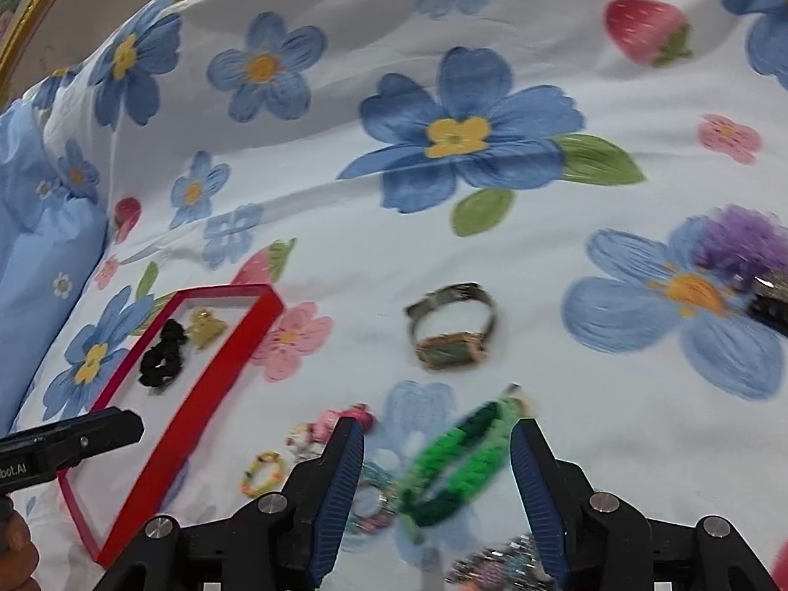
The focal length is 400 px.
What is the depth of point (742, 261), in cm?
20.2
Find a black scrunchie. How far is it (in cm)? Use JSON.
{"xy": [159, 366], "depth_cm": 34.2}
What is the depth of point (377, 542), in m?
0.18
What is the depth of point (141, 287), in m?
0.50
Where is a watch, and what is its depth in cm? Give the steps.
Location: (444, 351)
Opposite edges: (410, 335), (496, 317)
Size in pixels = sqrt((496 - 410)^2 + (335 - 317)^2) = 88 px
Physical size: about 5.8 cm
Depth = focal length * physical size / size in pixels = 400 * 5.8 / 88 = 26.4 cm
